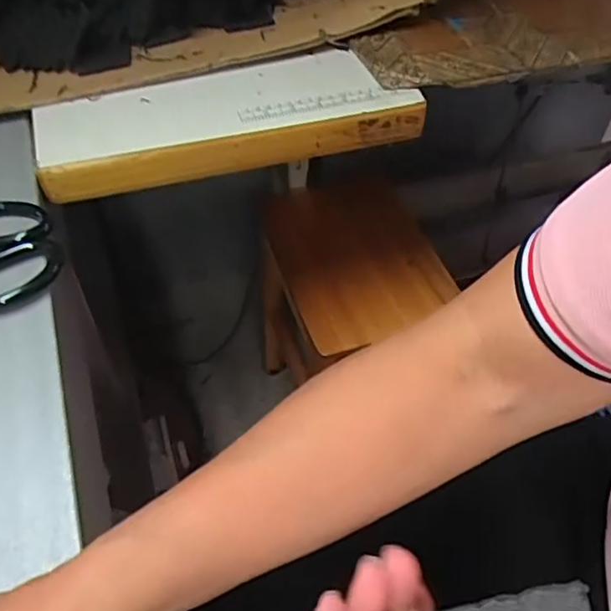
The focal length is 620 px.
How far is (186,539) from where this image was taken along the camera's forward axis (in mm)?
252

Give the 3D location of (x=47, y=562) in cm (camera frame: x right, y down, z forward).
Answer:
(-13.1, 13.0, 31.3)

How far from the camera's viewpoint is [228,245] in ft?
4.491

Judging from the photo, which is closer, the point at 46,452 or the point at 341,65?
the point at 46,452

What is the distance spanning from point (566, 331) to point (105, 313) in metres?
1.067

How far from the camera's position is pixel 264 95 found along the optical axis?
0.571 m

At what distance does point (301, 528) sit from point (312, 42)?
49.5cm

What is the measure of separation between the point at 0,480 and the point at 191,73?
15.83 inches

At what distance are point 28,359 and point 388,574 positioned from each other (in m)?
0.257

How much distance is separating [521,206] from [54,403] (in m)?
1.136

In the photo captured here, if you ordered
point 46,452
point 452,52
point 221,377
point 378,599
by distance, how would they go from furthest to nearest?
1. point 221,377
2. point 452,52
3. point 46,452
4. point 378,599

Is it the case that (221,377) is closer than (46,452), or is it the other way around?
(46,452)

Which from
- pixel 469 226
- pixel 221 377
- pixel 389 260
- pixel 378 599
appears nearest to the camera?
pixel 378 599

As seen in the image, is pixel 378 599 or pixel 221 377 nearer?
pixel 378 599

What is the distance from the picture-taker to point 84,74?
58.3 cm

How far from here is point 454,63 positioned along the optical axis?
0.600 m

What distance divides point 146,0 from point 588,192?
505 mm

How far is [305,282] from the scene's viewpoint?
84.7cm

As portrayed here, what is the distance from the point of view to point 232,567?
10.27 inches

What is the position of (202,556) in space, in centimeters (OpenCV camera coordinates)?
(-4.2, 10.3, 25.4)

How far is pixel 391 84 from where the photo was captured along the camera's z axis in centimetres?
58.4

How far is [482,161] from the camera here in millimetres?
1300

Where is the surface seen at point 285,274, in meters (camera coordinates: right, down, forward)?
(-0.027, -0.042, 0.849)
